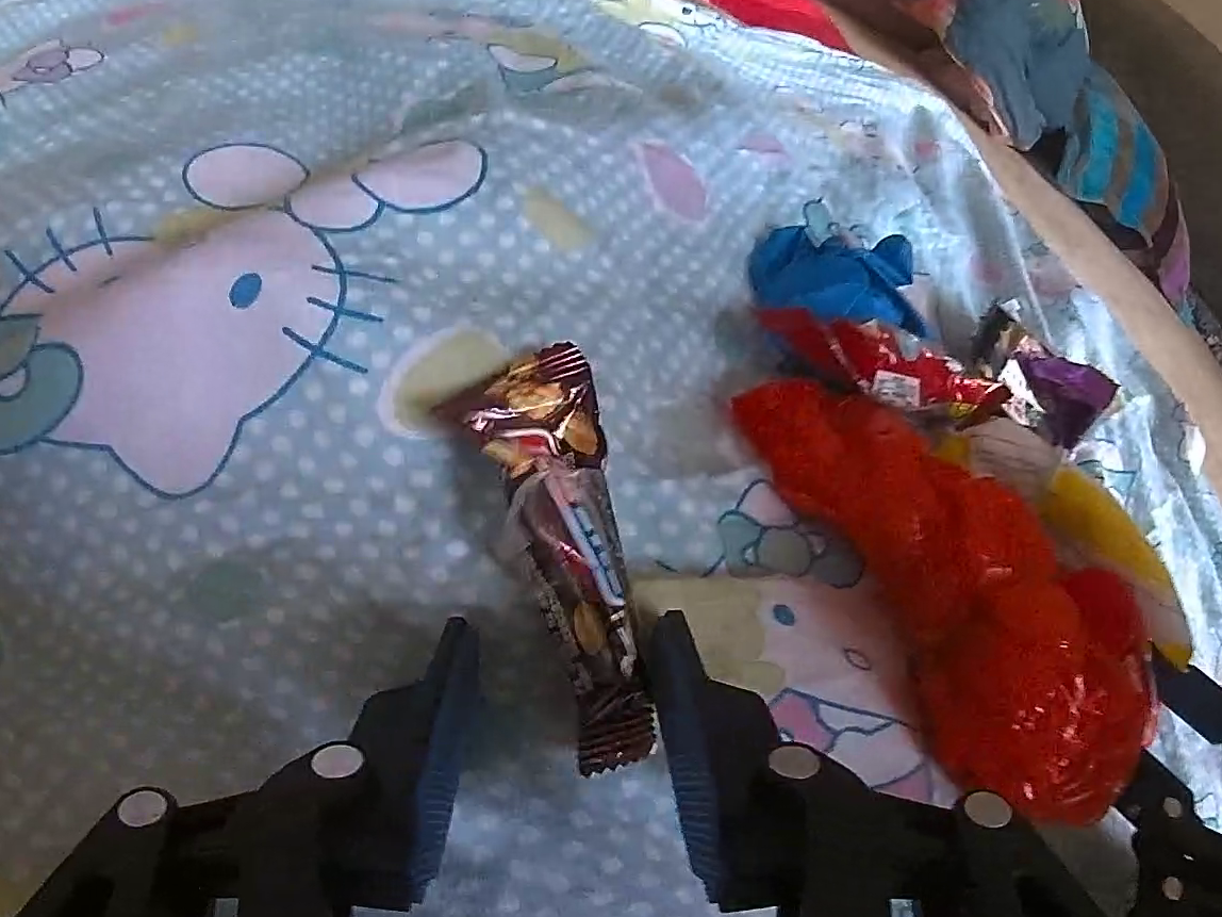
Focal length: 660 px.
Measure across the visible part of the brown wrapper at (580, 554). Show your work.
Real size ≈ 8.0 cm
Endpoints: (514, 361), (649, 755)
Size in pixels = √((649 - 514)² + (755 - 361)²) = 416 px
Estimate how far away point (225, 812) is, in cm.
6.7
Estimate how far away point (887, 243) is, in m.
0.21
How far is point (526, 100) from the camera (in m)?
0.19
